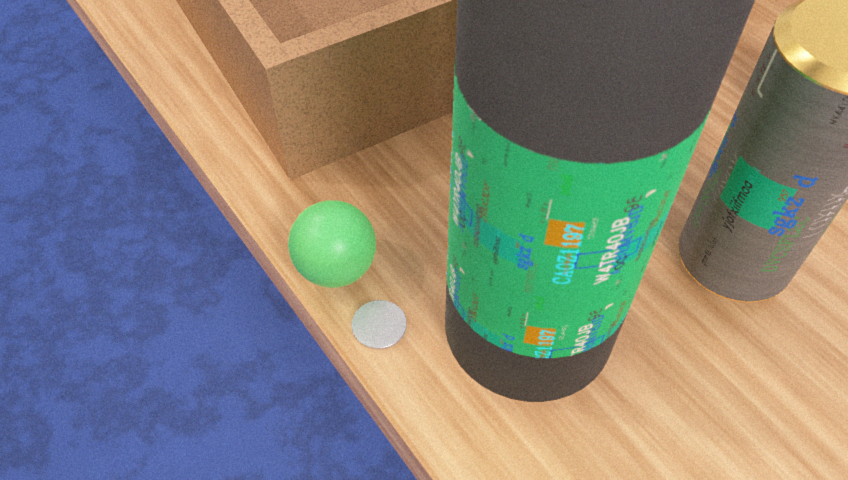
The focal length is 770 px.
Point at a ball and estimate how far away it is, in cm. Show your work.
Pixel: (332, 244)
Edges: (288, 244), (375, 244)
Apparent size = 375 - 288 = 87 px
Actual size ~ 3.8 cm
Distance from the camera = focal length * actual size / apparent size = 770 * 3.8 / 87 = 33.6 cm
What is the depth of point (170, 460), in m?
1.142
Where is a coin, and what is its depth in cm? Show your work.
Pixel: (379, 324)
Edges: (351, 325), (406, 325)
Apparent size = 406 - 351 = 55 px
Actual size ~ 2.5 cm
Distance from the camera = focal length * actual size / apparent size = 770 * 2.5 / 55 = 35.0 cm
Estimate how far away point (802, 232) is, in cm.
30.8
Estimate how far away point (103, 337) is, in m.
1.266
